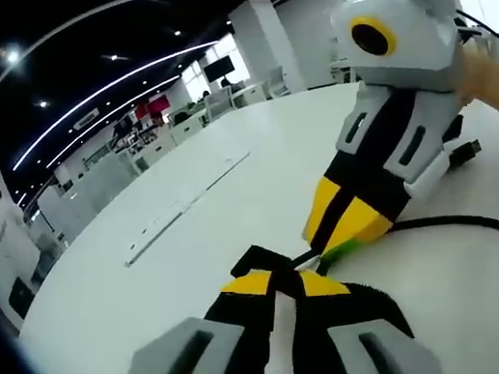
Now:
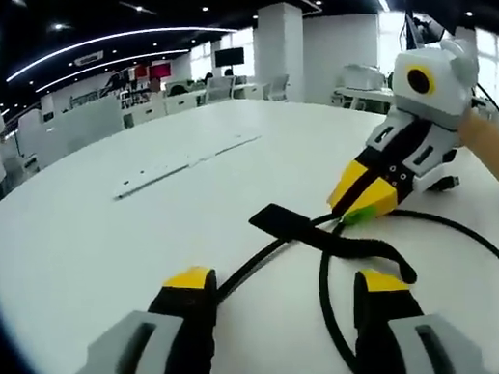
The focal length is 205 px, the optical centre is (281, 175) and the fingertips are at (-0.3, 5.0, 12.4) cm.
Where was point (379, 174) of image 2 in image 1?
[356, 191]
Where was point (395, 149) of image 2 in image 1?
[372, 147]
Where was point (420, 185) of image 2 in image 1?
[415, 192]
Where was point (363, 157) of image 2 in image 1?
[334, 168]
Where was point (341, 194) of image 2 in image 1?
[315, 227]
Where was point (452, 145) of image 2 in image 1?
[452, 114]
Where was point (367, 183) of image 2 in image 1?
[342, 207]
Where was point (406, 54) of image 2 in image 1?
[346, 8]
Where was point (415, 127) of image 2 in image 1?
[394, 105]
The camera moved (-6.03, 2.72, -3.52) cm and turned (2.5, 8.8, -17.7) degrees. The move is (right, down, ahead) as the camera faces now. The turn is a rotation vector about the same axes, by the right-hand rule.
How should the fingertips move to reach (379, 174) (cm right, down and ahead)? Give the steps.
Match in image 1: (356, 191)
Lens distortion: too large to triangulate
Depth ≈ 15.8 cm
Right of the camera ≈ 8.2 cm
Down from the camera ≈ -0.1 cm
Offset = (right, down, depth) - fingertips = (8.2, -0.1, 15.8) - (-0.3, 5.0, 12.4) = (8.5, -5.1, 3.4) cm
Between the fingers? no
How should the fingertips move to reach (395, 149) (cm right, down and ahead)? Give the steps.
Match in image 1: (372, 147)
Lens distortion: too large to triangulate
Depth ≈ 16.1 cm
Right of the camera ≈ 10.1 cm
Down from the camera ≈ -2.3 cm
Offset = (right, down, depth) - fingertips = (10.1, -2.3, 16.1) - (-0.3, 5.0, 12.4) = (10.4, -7.3, 3.7) cm
Between the fingers? no
